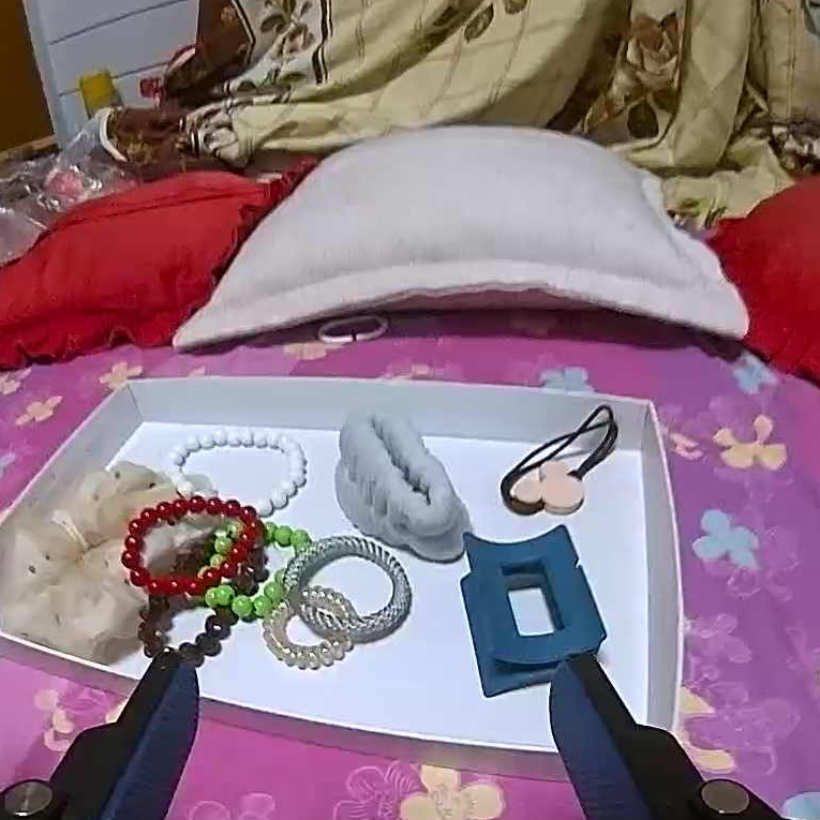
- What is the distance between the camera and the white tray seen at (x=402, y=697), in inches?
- 10.2in or so.
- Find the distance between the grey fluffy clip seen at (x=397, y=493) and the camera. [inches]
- It's about 11.3in away.
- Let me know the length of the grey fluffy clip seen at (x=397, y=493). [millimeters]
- It comes to about 82mm.
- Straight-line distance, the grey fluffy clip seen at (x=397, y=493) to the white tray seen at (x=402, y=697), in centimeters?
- They're about 8.7cm apart.
